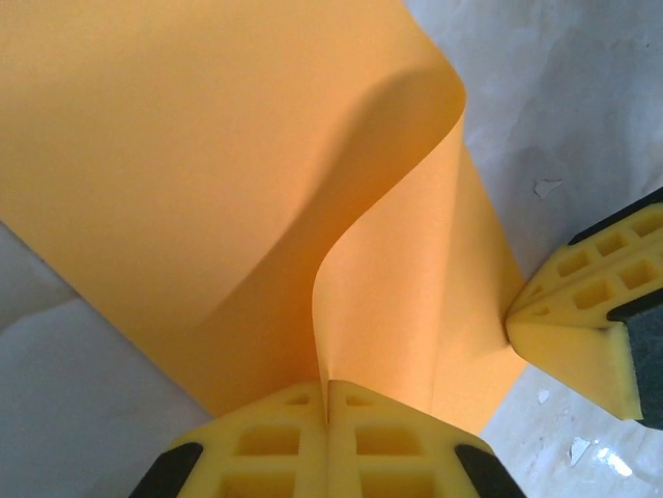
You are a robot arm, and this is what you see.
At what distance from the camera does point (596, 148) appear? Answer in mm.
155

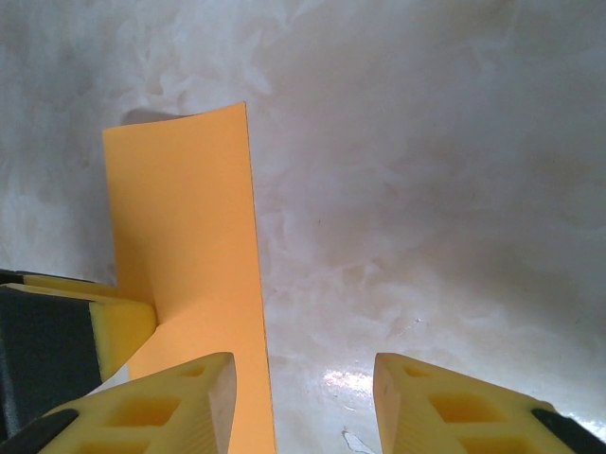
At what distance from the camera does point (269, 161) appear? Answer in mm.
151

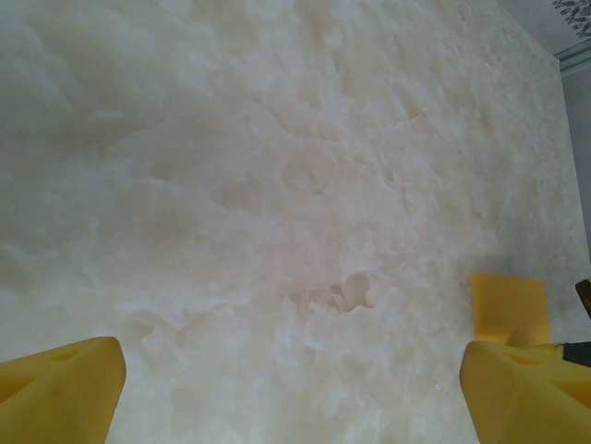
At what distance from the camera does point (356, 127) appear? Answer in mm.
297

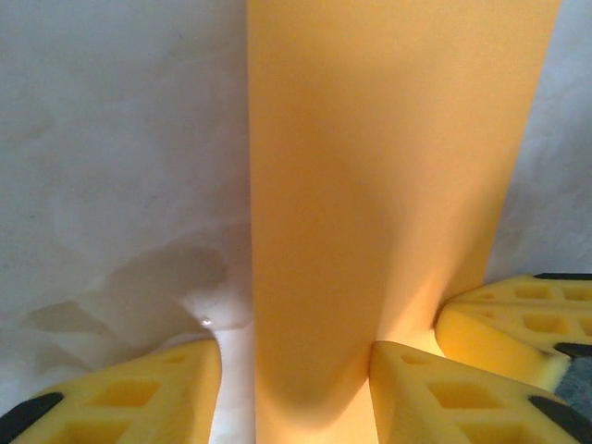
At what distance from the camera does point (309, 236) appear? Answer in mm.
90

